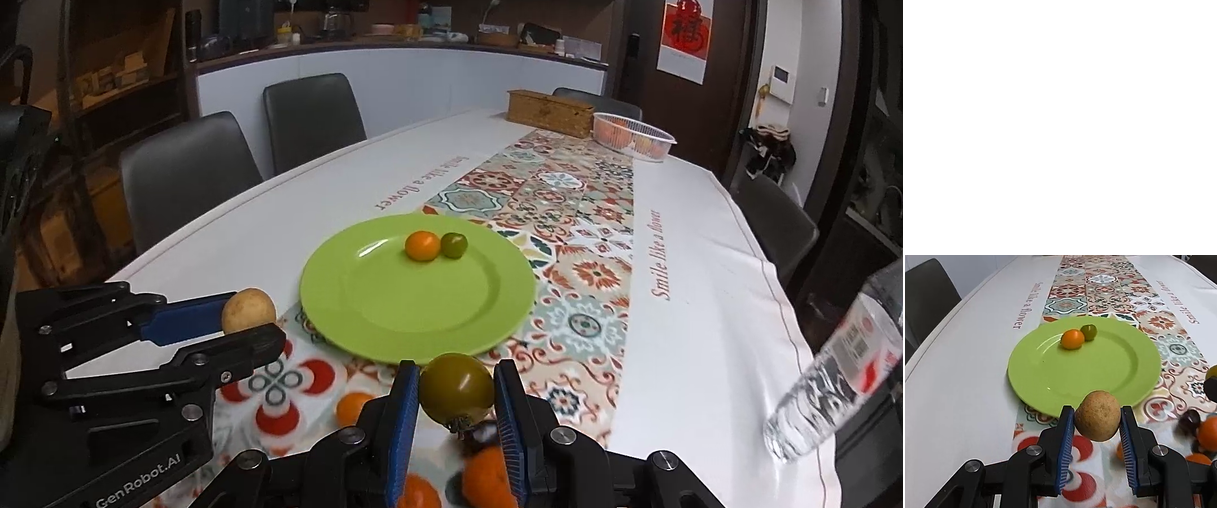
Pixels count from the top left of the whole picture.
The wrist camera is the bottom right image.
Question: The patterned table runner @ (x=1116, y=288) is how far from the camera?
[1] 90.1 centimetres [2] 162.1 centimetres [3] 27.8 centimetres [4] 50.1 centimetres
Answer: 4

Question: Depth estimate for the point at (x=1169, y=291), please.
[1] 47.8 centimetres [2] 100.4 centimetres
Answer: 1

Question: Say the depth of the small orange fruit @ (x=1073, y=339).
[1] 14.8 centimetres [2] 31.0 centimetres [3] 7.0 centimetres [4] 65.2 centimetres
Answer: 2

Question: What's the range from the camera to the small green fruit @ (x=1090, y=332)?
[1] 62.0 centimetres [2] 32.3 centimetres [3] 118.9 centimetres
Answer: 2

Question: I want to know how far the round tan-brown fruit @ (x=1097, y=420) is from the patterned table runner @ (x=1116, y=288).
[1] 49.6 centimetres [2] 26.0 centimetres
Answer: 1

